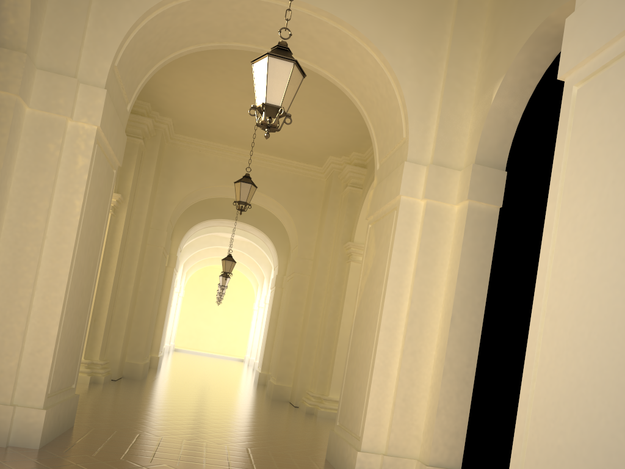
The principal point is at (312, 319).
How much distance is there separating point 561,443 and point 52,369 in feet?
16.9

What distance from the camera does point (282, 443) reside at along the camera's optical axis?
8390 mm

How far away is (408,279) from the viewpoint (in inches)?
259

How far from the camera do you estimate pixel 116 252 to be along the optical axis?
12372 mm

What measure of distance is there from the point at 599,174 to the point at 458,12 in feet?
15.5

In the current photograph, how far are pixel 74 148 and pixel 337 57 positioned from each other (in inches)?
145

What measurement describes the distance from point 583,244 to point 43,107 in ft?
17.9

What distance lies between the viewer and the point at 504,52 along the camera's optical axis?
20.0ft

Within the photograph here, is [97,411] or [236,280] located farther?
[236,280]

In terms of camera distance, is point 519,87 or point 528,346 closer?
point 528,346

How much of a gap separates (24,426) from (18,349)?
82 cm

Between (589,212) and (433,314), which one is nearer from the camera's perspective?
(589,212)

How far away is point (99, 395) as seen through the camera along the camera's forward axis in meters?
10.2

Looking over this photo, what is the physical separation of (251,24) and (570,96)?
4.99 m

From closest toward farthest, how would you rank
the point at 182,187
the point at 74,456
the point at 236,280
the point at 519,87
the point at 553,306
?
the point at 553,306 → the point at 74,456 → the point at 519,87 → the point at 182,187 → the point at 236,280

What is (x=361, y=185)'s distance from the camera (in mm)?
13524

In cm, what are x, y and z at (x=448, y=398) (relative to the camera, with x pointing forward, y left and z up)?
(621, -158, -91)

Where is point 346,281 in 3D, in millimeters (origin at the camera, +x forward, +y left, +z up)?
(13112, -846, 932)

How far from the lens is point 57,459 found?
5437 mm

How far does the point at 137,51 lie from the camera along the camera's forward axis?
21.5ft

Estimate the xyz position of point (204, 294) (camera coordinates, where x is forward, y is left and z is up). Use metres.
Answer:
(40.64, 8.19, 1.96)

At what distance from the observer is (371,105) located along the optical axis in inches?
298

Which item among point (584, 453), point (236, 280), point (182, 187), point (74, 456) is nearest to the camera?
point (584, 453)
